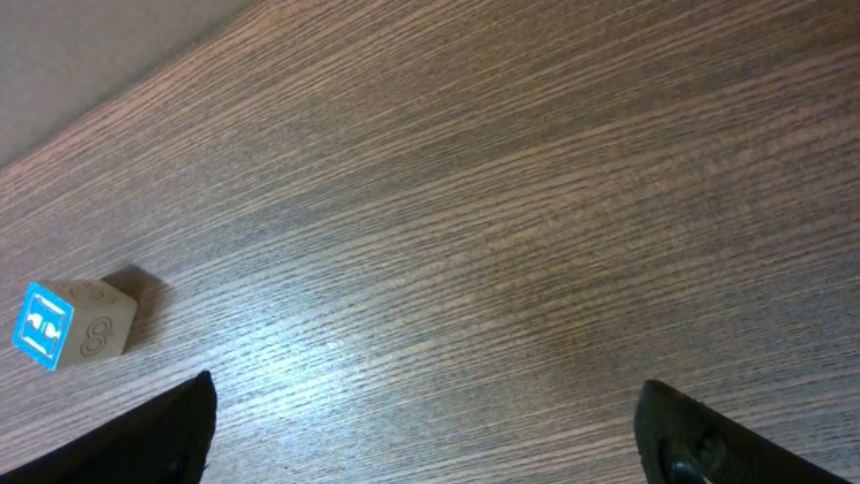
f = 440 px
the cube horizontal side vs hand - left
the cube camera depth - 17.7 centimeters
